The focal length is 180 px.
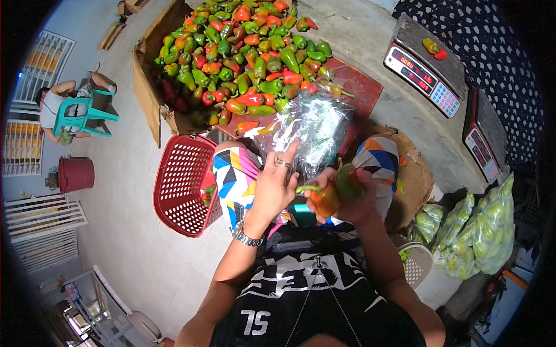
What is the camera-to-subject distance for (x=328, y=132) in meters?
0.510

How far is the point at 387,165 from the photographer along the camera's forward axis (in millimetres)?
381

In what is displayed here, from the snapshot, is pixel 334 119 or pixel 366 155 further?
pixel 334 119

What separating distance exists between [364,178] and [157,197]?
821 millimetres

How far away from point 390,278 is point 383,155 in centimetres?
29.5

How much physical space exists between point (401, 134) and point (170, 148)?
1.018m

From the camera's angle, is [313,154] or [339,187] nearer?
[339,187]

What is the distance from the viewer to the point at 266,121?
56.3cm

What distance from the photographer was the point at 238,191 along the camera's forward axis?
1.413ft

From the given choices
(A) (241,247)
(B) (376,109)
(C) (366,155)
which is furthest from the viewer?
(B) (376,109)

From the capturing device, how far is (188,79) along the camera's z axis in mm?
460

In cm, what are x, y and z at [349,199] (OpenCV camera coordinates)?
(13.3, 5.1, 30.9)

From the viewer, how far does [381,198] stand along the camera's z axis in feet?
1.262

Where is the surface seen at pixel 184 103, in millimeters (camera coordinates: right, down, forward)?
(-312, -235, 517)

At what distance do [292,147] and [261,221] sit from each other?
16.1 centimetres

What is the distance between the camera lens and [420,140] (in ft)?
1.966

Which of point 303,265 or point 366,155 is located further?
point 366,155

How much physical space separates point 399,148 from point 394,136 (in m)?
0.067

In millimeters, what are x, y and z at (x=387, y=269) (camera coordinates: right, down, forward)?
(244, 214, 295)

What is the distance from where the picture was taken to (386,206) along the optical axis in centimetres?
39.6

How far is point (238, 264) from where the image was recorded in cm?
35.0

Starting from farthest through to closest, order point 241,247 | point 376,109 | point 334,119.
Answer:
point 376,109
point 334,119
point 241,247

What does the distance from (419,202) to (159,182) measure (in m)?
1.241
